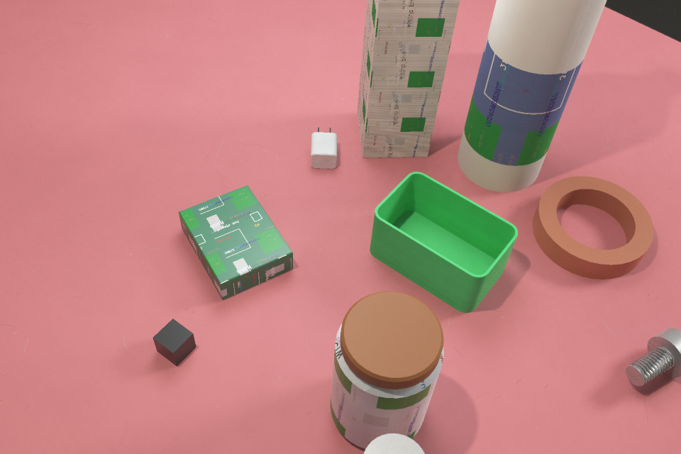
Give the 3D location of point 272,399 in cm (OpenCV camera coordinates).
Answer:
(-5.6, 14.1, 58.6)

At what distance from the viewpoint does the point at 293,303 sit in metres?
0.644

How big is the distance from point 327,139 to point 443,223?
151 mm

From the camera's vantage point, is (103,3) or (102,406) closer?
(102,406)

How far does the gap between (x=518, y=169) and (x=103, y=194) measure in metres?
0.414

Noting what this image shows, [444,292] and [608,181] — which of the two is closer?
[444,292]

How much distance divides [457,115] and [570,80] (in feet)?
0.611

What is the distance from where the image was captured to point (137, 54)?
0.848m

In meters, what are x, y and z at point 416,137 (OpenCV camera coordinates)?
(0.078, -0.093, 0.740)

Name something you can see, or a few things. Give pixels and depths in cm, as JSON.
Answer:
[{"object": "bin", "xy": [445, 234], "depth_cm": 69.8}, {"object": "block", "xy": [174, 342], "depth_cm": 58.7}]

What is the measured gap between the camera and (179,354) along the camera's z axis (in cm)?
59.2

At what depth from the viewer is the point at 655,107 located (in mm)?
834

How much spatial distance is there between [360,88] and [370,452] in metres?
0.504

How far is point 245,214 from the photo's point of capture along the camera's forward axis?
0.669 metres

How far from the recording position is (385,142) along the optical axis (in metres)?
0.744

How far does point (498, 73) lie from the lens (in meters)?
0.640

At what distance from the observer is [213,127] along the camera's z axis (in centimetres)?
77.8

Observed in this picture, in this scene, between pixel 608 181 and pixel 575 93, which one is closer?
pixel 608 181
